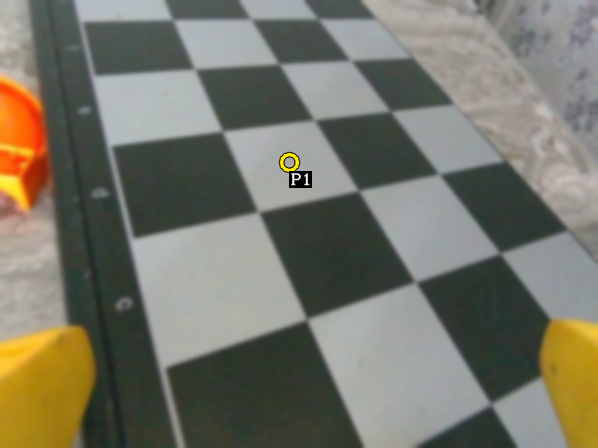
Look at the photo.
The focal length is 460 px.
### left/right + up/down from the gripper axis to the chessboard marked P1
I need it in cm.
0.9 to the left and 0.3 up

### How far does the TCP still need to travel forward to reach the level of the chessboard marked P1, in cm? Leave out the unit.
8.7

